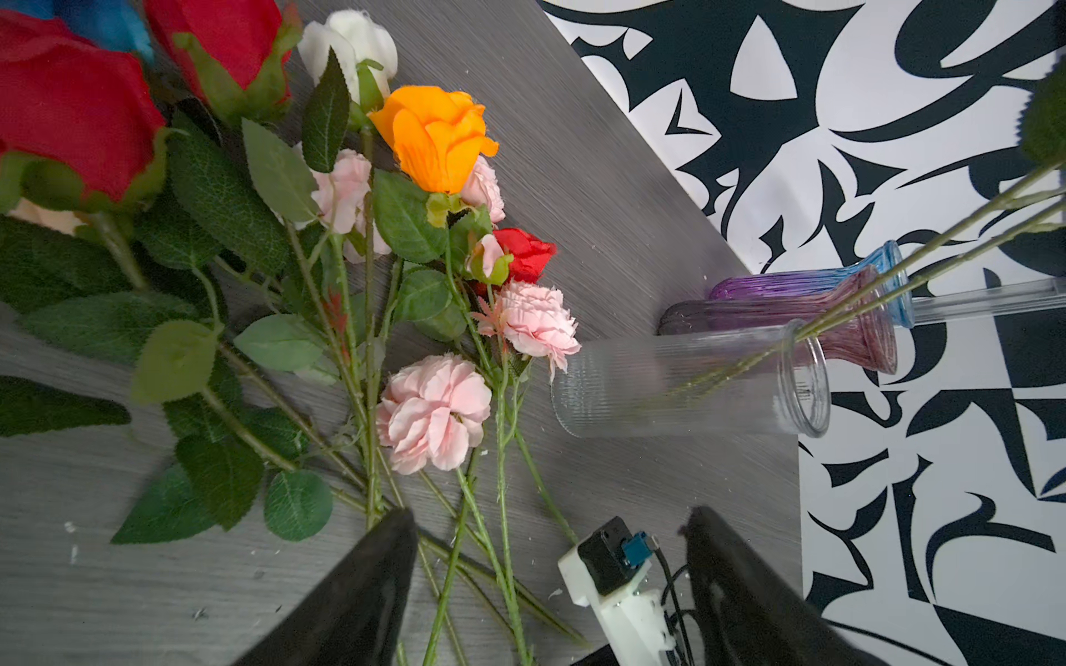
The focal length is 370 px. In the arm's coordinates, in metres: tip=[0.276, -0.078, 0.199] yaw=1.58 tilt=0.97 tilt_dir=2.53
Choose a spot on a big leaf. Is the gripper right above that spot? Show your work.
Big leaf: at (168, 516)
Going straight down, the gripper lands at: (349, 472)
Error right in the picture ≈ -0.076 m
Error up in the picture ≈ -0.012 m
Picture right, in the arm's axes = (cos(yaw), sin(yaw)) = (cos(1.58), sin(1.58)) = (-0.009, 1.000)
Picture up, in the arm's axes = (-sin(yaw), cos(yaw)) = (-1.000, -0.009)
Move = error right × picture right + error up × picture up = -0.076 × (-0.009, 1.000) + (-0.012) × (-1.000, -0.009) = (0.013, -0.076) m
New position = tip + move = (0.276, -0.078) + (0.013, -0.076) = (0.289, -0.154) m
Distance to move = √(0.013² + (-0.076)²) = 0.077 m
Lined up (within 0.02 m)? 0.077 ≥ 0.02, so no
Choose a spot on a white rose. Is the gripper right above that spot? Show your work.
White rose: at (350, 33)
Going straight down, the gripper lands at: (349, 472)
Error right in the picture ≈ -0.044 m
Error up in the picture ≈ 0.228 m
Picture right, in the arm's axes = (cos(yaw), sin(yaw)) = (cos(1.58), sin(1.58)) = (-0.009, 1.000)
Picture up, in the arm's axes = (-sin(yaw), cos(yaw)) = (-1.000, -0.009)
Move = error right × picture right + error up × picture up = -0.044 × (-0.009, 1.000) + 0.228 × (-1.000, -0.009) = (-0.228, -0.046) m
New position = tip + move = (0.276, -0.078) + (-0.228, -0.046) = (0.048, -0.124) m
Distance to move = √((-0.228)² + (-0.046)²) = 0.233 m
Lined up (within 0.02 m)? 0.233 ≥ 0.02, so no
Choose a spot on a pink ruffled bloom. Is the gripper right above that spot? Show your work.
Pink ruffled bloom: at (438, 396)
Going straight down, the gripper lands at: (349, 472)
Error right in the picture ≈ 0.035 m
Error up in the picture ≈ 0.043 m
Picture right, in the arm's axes = (cos(yaw), sin(yaw)) = (cos(1.58), sin(1.58)) = (-0.009, 1.000)
Picture up, in the arm's axes = (-sin(yaw), cos(yaw)) = (-1.000, -0.009)
Move = error right × picture right + error up × picture up = 0.035 × (-0.009, 1.000) + 0.043 × (-1.000, -0.009) = (-0.043, 0.035) m
New position = tip + move = (0.276, -0.078) + (-0.043, 0.035) = (0.233, -0.043) m
Distance to move = √((-0.043)² + 0.035²) = 0.055 m
Lined up (within 0.02 m)? 0.055 ≥ 0.02, so no
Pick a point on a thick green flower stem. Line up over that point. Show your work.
Thick green flower stem: at (105, 225)
Going straight down, the gripper lands at: (349, 472)
Error right in the picture ≈ -0.110 m
Error up in the picture ≈ 0.094 m
Picture right, in the arm's axes = (cos(yaw), sin(yaw)) = (cos(1.58), sin(1.58)) = (-0.009, 1.000)
Picture up, in the arm's axes = (-sin(yaw), cos(yaw)) = (-1.000, -0.009)
Move = error right × picture right + error up × picture up = -0.110 × (-0.009, 1.000) + 0.094 × (-1.000, -0.009) = (-0.093, -0.111) m
New position = tip + move = (0.276, -0.078) + (-0.093, -0.111) = (0.183, -0.189) m
Distance to move = √((-0.093)² + (-0.111)²) = 0.145 m
Lined up already (within 0.02 m)? 0.145 ≥ 0.02, so no
